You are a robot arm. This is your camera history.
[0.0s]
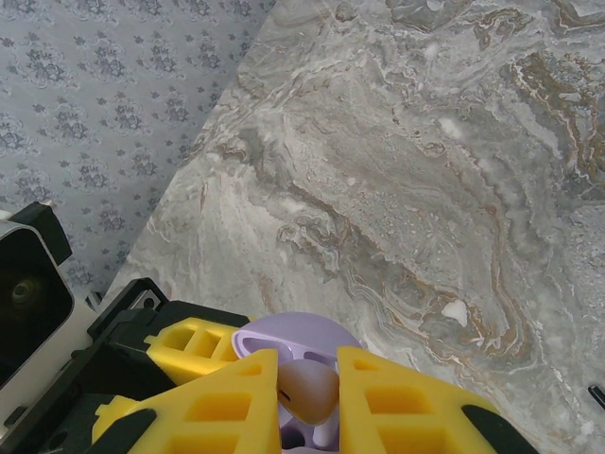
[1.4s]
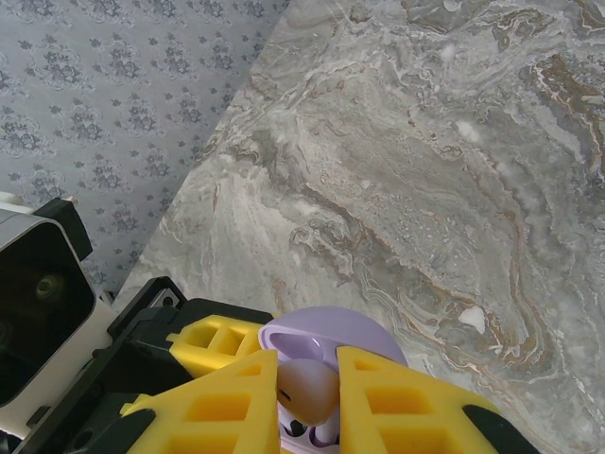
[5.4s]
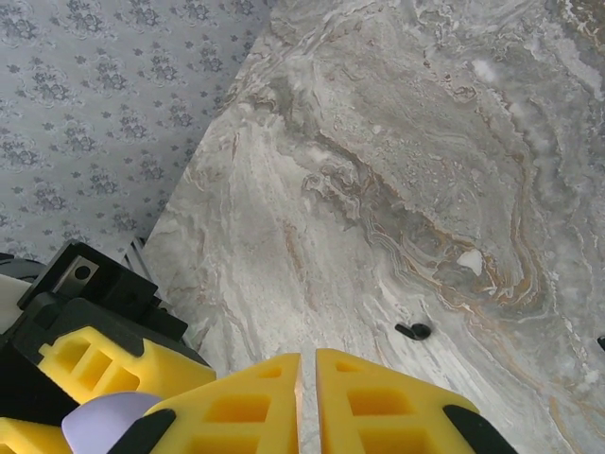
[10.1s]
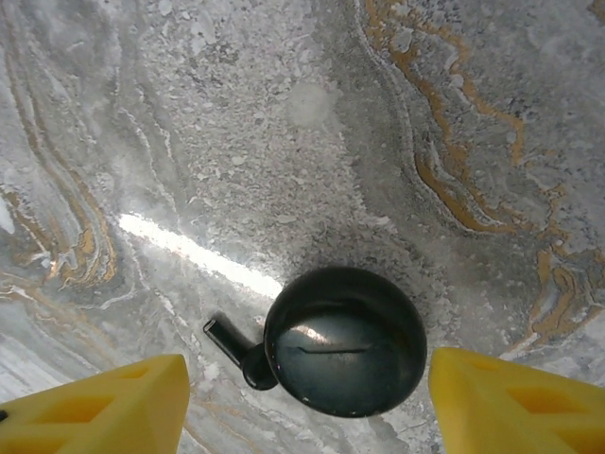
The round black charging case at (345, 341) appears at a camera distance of 104 mm.
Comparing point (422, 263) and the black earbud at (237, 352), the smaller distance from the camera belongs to point (422, 263).
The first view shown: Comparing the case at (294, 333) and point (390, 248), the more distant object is point (390, 248).
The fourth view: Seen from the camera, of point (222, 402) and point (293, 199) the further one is point (222, 402).
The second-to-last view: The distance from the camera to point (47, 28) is 525 mm.
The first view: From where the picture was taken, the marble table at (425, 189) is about 355 mm away.
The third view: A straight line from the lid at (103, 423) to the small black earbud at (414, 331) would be 257 mm long.
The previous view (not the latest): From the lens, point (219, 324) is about 484 mm away.
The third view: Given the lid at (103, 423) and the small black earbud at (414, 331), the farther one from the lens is the small black earbud.
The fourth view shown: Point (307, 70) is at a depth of 100 mm.
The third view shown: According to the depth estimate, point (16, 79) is 530 mm from the camera.
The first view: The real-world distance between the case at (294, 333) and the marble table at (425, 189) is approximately 283 mm.
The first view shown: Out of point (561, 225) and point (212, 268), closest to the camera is point (561, 225).
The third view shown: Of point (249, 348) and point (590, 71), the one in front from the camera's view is point (590, 71).
